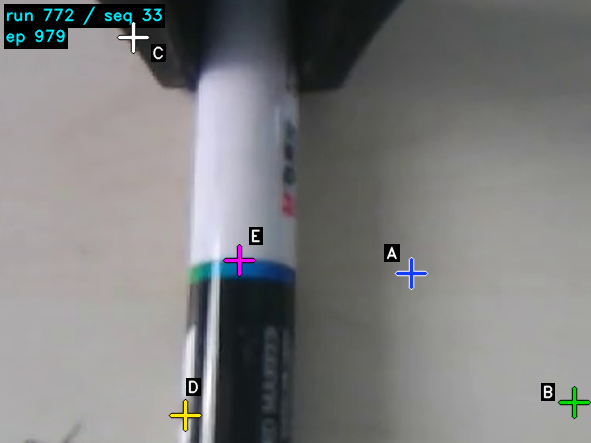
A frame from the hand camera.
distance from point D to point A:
0.040 meters
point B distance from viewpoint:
0.109 meters
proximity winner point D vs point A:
Point D
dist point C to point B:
0.078 meters
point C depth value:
0.098 meters
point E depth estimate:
0.094 meters
